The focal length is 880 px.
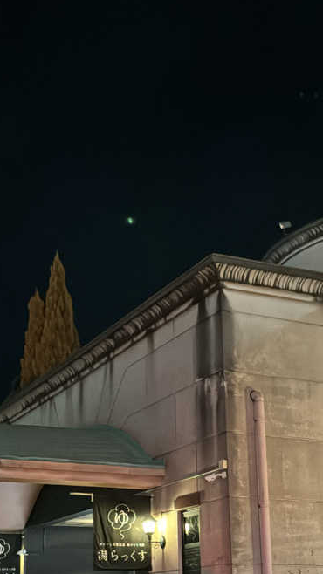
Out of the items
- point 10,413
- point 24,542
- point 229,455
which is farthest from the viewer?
point 10,413

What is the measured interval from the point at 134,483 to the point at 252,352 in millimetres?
3017

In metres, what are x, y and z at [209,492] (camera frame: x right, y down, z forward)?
(0.75, 3.18, 13.41)

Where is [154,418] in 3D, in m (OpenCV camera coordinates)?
(-0.12, 2.35, 15.61)

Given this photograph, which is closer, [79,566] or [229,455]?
[229,455]

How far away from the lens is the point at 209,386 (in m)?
14.0

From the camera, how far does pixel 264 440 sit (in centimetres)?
1325

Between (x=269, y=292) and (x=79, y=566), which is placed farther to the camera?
(x=79, y=566)

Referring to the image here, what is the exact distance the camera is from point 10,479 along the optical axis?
1419 centimetres

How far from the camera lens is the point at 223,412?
13.4 metres

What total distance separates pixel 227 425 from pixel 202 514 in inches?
59.1

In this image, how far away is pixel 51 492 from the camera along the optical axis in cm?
1925

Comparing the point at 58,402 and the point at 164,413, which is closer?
the point at 164,413

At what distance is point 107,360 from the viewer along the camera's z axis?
18130 mm

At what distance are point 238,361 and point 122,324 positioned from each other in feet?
12.2

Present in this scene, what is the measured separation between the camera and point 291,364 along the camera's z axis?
1431 cm

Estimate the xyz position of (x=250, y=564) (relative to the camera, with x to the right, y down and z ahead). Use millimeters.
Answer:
(1301, 4065, 12597)

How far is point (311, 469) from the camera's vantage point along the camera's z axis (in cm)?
1376

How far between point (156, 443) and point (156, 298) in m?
2.56

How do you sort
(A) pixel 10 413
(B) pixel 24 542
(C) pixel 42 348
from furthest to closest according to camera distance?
(C) pixel 42 348, (A) pixel 10 413, (B) pixel 24 542

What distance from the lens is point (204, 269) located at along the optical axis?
14193mm

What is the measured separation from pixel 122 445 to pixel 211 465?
2782 millimetres

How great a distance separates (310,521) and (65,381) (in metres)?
8.39
